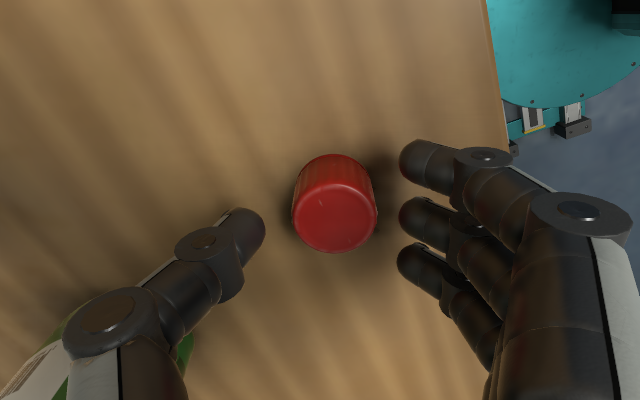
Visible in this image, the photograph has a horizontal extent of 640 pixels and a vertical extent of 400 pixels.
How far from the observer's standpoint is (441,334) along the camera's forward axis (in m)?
0.21

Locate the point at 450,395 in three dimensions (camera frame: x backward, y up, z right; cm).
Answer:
(-23.5, -13.6, 9.1)

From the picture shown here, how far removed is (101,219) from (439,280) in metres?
0.16

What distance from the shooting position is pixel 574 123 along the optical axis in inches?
38.04

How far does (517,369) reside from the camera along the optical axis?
0.05 m

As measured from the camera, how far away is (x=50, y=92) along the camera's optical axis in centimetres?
14.0

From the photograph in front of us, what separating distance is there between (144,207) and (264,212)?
5.9 centimetres

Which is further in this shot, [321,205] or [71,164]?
[71,164]

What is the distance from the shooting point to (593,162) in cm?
108.1

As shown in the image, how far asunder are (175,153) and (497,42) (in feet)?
2.48

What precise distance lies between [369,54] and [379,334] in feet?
0.52

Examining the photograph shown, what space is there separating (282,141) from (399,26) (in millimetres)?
64

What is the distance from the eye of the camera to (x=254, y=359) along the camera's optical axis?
221 millimetres

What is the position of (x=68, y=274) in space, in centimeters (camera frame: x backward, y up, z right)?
(-18.8, -4.2, -14.0)

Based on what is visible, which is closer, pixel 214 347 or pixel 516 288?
pixel 516 288

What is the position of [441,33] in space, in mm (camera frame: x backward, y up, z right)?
(-126, 62, 45)

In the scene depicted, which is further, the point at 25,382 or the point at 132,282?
the point at 132,282

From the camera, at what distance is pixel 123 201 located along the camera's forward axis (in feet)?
0.54

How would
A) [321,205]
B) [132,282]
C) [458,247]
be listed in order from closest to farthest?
[458,247]
[321,205]
[132,282]

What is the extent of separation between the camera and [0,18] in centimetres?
12.7

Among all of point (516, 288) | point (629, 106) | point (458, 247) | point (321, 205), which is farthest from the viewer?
point (629, 106)

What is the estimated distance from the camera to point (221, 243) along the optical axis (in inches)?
4.37

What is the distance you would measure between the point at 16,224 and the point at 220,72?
137mm
